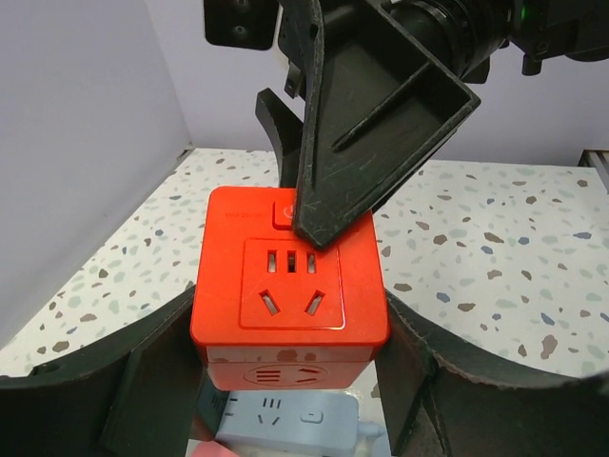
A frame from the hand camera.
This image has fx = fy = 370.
1. I need to know whether the red plastic cube socket is too wide for fingers that open to 0.026 metres. Is it?
1: No 2: Yes
2
2. the spot where the pale blue power strip at <311, 423> is: what camera-relative move (left/right, up/down, forward/back) gets the red plastic cube socket at <290, 314> there?
1: 0.007 metres right / 0.133 metres up / 0.194 metres forward 2: 0.007 metres right / 0.133 metres down / 0.194 metres forward
2
